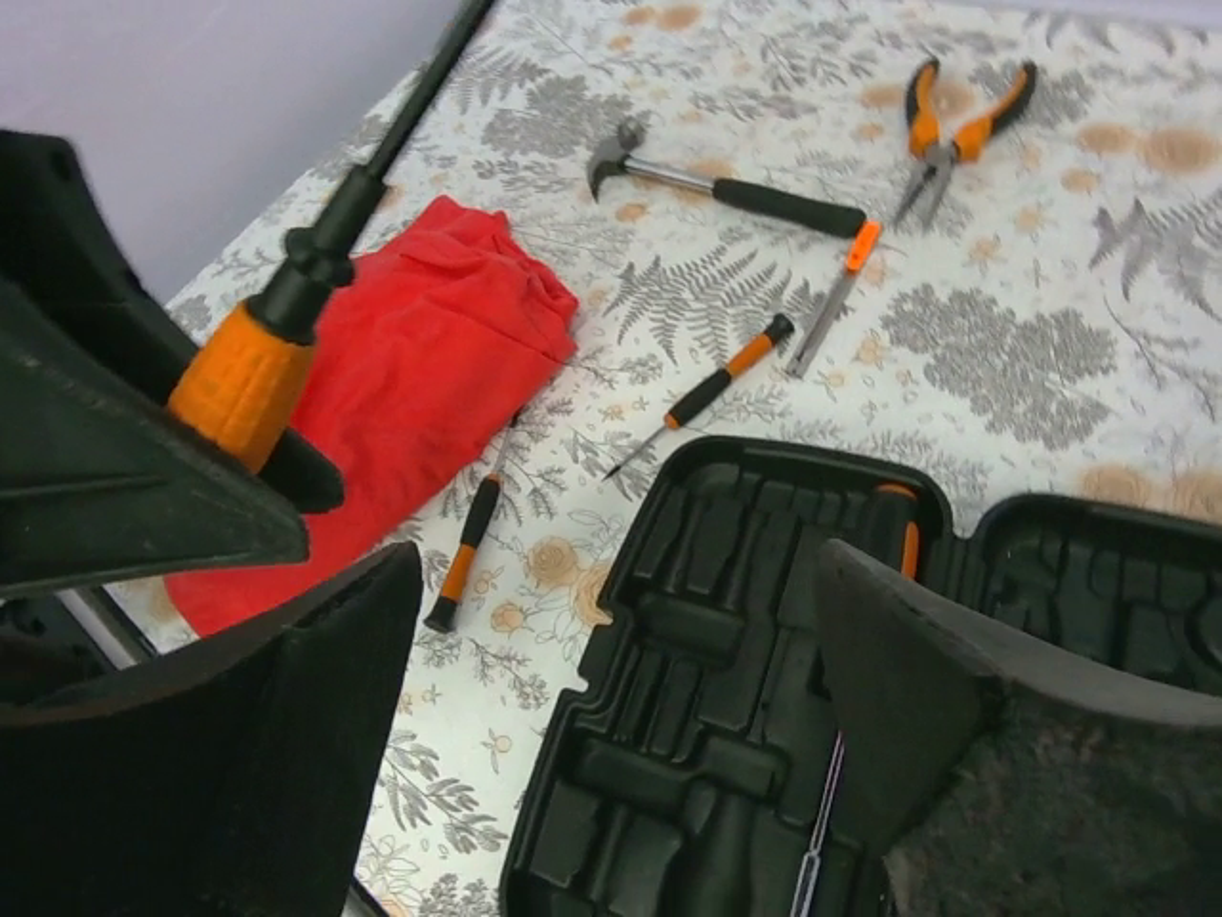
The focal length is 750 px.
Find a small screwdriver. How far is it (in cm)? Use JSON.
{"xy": [766, 342], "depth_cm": 43.6}
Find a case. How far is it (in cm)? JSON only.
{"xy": [673, 797], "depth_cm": 32.5}
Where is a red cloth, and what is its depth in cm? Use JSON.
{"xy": [447, 333], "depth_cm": 46.2}
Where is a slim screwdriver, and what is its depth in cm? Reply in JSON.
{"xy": [239, 390], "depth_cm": 17.2}
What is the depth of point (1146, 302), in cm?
39.6
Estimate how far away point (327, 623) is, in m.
0.104
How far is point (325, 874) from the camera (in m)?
0.103
